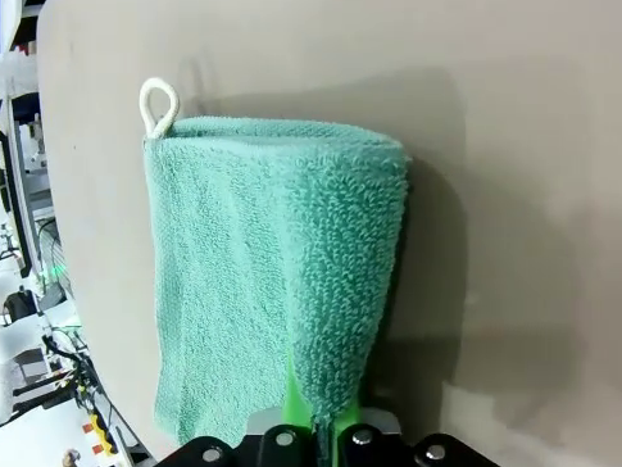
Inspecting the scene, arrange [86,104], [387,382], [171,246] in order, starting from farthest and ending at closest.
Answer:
[86,104] > [171,246] > [387,382]

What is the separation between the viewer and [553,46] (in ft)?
0.30

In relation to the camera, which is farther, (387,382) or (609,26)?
(387,382)

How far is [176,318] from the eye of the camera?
21.7 cm

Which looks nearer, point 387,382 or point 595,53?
point 595,53

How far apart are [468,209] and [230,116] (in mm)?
120

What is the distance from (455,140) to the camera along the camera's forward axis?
118 mm

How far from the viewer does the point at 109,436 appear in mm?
1769

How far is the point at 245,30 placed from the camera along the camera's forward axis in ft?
0.58

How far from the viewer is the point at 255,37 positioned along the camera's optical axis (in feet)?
0.57

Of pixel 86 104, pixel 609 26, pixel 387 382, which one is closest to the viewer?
pixel 609 26

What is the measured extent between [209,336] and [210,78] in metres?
0.12

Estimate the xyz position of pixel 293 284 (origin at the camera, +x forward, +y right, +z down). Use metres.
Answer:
(0.120, -0.005, 0.013)

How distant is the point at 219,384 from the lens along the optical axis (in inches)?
7.77

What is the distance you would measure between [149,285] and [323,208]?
0.27 metres

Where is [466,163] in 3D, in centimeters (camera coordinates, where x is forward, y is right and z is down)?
(11.7, 4.1, -1.9)

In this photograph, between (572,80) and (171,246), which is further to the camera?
(171,246)

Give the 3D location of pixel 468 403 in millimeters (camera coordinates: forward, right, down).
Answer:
(134, 49, 53)

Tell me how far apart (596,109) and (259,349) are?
0.443 ft

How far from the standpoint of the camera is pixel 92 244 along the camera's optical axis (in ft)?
1.56

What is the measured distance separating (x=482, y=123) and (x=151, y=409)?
470 mm

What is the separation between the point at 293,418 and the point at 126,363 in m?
0.45

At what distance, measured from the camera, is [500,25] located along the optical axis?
3.88 inches
